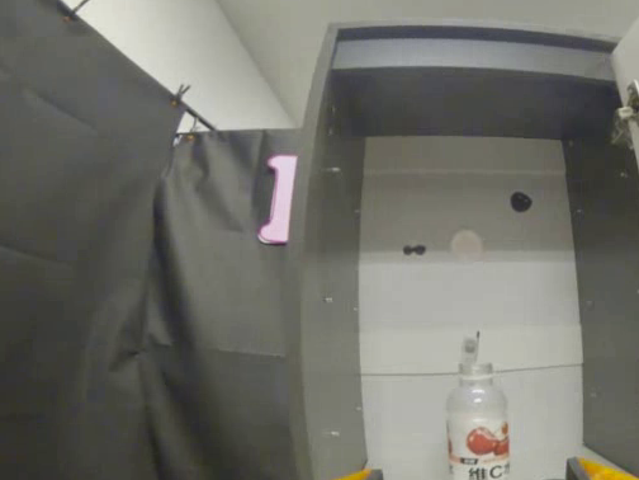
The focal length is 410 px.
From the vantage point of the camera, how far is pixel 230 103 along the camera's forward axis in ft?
9.214

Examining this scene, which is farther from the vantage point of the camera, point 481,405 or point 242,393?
point 242,393

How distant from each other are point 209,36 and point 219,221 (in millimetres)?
1907

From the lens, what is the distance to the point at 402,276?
0.639m

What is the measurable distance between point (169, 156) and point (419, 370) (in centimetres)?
127.0

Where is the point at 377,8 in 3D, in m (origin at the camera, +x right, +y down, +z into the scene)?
(0.245, -1.797, 2.365)

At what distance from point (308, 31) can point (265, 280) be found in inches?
93.78

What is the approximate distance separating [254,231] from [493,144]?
34.11 inches

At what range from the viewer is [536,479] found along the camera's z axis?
1.322ft

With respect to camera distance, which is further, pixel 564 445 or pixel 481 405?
pixel 564 445

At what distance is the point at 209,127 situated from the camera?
1741 millimetres

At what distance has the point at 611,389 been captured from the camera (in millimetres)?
408

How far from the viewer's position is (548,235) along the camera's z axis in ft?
1.973

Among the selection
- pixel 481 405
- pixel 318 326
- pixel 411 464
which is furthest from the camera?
pixel 411 464

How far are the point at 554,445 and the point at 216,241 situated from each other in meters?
1.134

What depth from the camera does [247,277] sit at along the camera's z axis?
125.4 centimetres

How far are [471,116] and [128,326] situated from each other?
1.110 metres

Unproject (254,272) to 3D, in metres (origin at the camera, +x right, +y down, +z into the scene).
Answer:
(-0.209, 0.111, 1.263)

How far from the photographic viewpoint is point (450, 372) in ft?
1.914

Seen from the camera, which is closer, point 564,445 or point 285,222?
point 564,445

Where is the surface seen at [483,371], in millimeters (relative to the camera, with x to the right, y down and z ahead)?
(157, 151, 361)

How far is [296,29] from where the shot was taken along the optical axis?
8.848 feet

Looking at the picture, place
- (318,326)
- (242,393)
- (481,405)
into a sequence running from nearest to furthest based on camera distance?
(481,405), (318,326), (242,393)
